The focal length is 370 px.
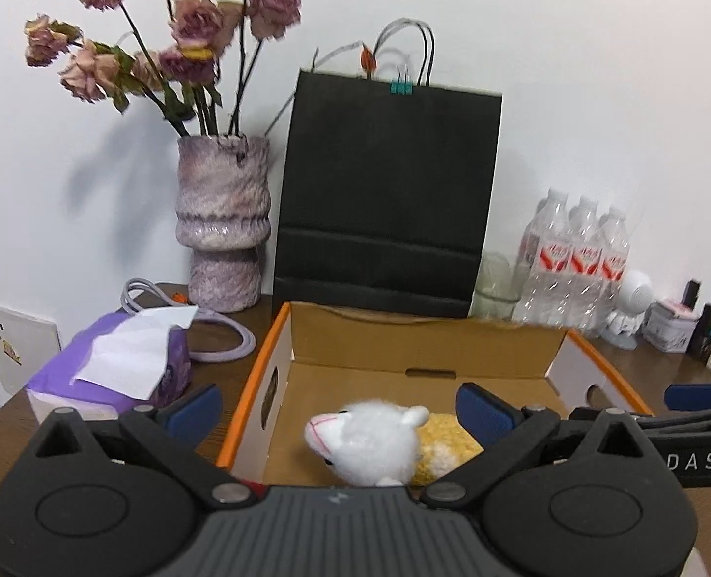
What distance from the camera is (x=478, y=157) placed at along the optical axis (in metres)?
0.402

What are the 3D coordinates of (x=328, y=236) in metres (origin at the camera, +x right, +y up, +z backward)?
(-0.033, 0.064, -0.450)

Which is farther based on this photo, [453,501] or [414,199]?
[414,199]

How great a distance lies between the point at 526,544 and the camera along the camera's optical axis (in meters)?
0.042

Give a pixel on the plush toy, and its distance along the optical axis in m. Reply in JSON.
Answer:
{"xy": [366, 440], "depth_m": 0.171}

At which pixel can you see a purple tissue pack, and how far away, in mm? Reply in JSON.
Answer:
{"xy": [113, 366], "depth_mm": 224}

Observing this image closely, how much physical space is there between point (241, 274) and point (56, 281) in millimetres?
519

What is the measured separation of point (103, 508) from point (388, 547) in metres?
0.048

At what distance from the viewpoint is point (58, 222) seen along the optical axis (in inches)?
22.41

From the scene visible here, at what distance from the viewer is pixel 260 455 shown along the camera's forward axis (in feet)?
0.779

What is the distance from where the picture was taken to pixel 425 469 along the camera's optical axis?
0.701 ft

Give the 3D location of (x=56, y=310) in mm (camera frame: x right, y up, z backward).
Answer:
(-690, -46, -641)

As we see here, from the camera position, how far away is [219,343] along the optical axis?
417 mm

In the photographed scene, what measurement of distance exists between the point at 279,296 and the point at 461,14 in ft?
1.655

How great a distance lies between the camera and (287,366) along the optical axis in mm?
369

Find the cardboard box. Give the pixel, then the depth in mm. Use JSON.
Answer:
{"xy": [428, 342], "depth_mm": 388}

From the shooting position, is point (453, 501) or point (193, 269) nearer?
point (453, 501)

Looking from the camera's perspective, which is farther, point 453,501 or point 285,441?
point 285,441

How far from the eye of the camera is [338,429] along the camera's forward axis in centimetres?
17.9

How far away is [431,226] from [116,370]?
368 mm

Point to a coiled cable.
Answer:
[223,343]
